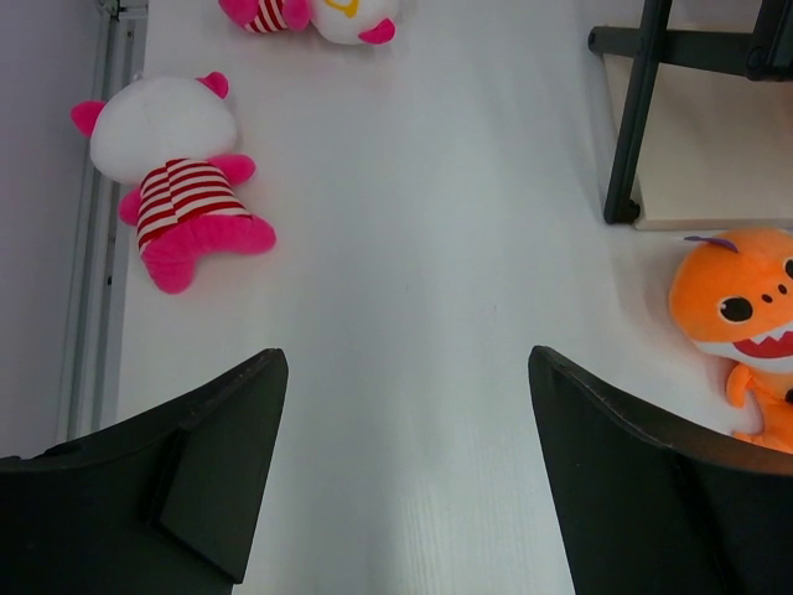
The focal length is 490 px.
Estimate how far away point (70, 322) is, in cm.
47.5
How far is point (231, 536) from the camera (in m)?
0.104
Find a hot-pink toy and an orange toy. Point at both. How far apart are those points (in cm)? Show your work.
Hot-pink toy: pixel (164, 136), depth ≈ 42.1 cm
Orange toy: pixel (731, 296), depth ≈ 38.5 cm
Gap in the image plane ≈ 49.4 cm
Depth gap = 42.1 − 38.5 = 3.6 cm
Distance = √(gap in the image plane² + depth gap²) = √(49.4² + 3.6²) = 49.5 cm
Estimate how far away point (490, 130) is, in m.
0.516
